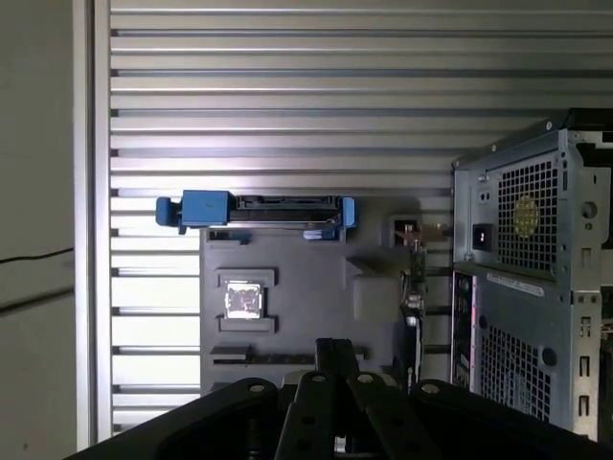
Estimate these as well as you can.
distance camera the small square chip seen at (241, 300)
Measure in cm. Just the number.
35.8
distance camera the holder seen at (288, 278)
Measure in cm. Just the number.
37.0
distance camera the spot at (94, 250)
Measure in cm. Just the number.
38.1
distance camera the spot at (269, 145)
Measure in cm. Just the number.
37.6
distance camera the spot at (244, 387)
Measure in cm. Just the number.
10.5
